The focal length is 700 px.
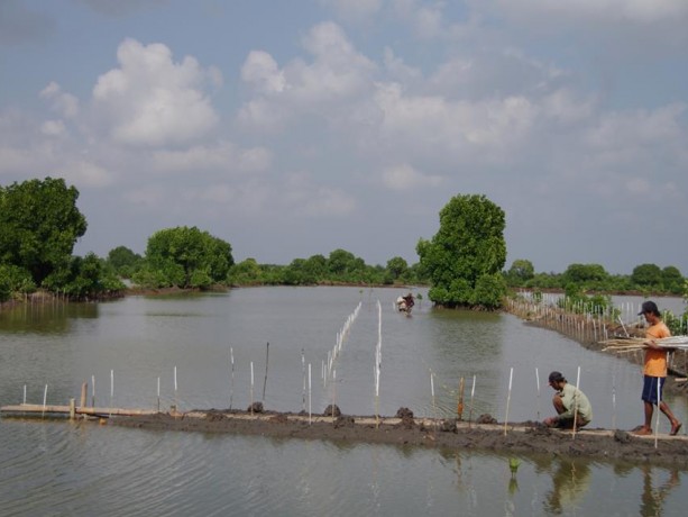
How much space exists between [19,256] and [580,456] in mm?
36818

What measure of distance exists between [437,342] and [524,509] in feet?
53.8

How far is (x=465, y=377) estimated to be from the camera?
16.6m

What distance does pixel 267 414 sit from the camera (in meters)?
10.9

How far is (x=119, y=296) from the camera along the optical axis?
50711 mm

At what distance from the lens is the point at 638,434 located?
983 centimetres

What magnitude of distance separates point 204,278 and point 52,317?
118 feet

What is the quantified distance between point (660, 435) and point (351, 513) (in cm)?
484

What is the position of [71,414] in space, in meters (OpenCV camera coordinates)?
(-4.35, 2.48, 11.08)

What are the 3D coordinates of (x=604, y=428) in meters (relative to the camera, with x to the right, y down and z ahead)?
(4.08, 2.67, 10.91)

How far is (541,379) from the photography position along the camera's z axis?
16730mm

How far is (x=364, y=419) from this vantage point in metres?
10.6

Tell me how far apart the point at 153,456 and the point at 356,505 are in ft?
10.2

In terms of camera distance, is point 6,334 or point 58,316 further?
point 58,316

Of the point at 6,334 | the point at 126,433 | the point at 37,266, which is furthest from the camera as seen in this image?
the point at 37,266

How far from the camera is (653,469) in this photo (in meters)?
9.15

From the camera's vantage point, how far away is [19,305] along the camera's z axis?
3655 centimetres

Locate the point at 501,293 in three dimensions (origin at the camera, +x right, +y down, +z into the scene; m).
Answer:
(9.38, 2.11, 41.52)

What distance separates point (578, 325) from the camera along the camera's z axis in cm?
2702

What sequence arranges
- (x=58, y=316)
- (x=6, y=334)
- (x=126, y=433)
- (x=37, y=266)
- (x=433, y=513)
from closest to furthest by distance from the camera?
1. (x=433, y=513)
2. (x=126, y=433)
3. (x=6, y=334)
4. (x=58, y=316)
5. (x=37, y=266)

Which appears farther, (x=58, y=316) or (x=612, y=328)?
(x=58, y=316)

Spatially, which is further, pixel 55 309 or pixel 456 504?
pixel 55 309

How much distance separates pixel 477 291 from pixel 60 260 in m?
24.7
